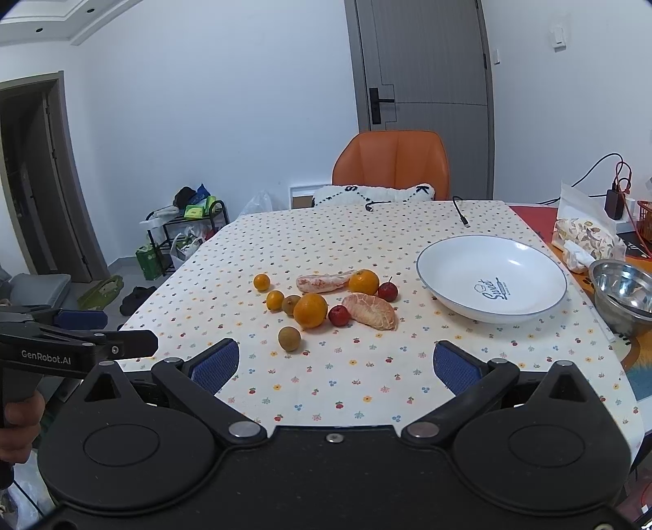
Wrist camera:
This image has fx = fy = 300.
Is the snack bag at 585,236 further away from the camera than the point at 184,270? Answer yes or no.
No
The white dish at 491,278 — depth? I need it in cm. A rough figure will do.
The white dish at 491,278 sits about 40 centimeters away.
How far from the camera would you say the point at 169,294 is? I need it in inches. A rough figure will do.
Approximately 18 inches.
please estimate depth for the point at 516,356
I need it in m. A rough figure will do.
Approximately 0.27 meters.
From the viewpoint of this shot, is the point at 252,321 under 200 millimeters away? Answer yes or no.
No
